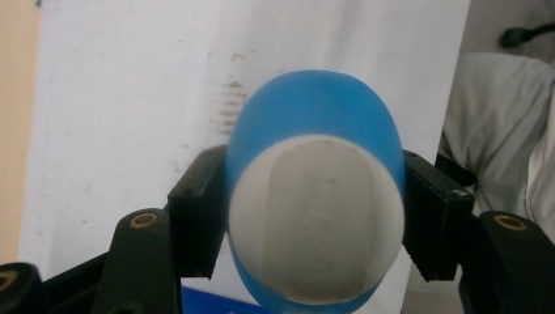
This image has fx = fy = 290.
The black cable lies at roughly 0.84 m from the camera.
